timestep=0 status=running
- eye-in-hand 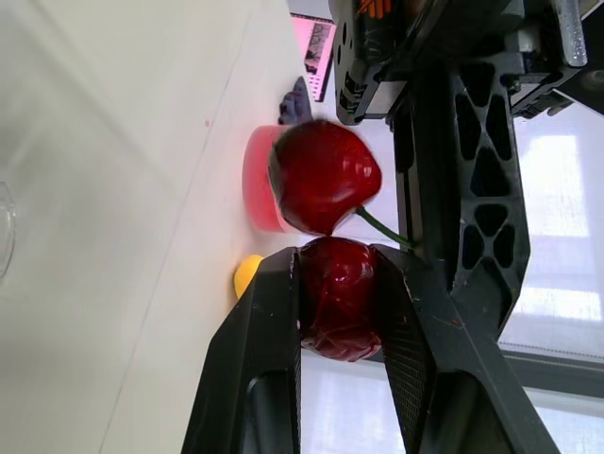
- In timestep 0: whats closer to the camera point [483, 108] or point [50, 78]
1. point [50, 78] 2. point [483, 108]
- 2
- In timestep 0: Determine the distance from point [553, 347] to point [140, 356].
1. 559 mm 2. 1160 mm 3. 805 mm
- 3
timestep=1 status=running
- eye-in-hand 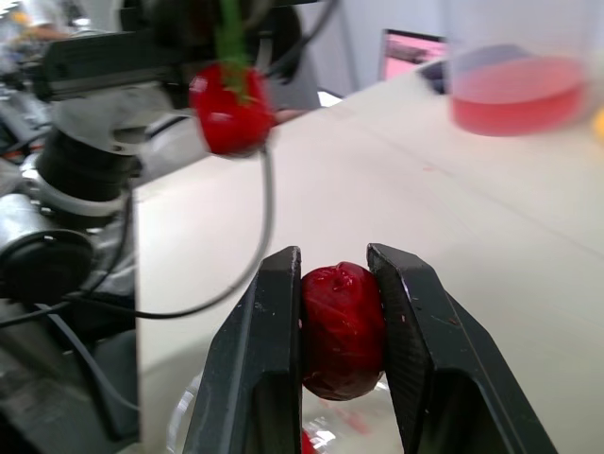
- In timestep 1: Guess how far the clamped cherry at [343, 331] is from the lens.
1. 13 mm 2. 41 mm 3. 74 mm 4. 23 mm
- 3
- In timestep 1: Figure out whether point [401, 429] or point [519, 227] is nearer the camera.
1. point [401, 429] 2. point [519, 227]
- 1
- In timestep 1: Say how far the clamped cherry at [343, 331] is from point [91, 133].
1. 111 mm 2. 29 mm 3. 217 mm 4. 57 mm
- 3
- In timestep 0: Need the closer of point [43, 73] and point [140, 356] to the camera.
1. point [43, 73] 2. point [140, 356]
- 1
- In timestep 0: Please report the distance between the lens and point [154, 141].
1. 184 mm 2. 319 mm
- 2
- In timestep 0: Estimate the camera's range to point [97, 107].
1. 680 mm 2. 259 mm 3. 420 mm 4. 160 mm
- 2
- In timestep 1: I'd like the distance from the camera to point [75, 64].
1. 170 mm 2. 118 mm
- 2
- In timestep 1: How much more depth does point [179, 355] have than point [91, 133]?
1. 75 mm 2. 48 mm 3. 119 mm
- 3
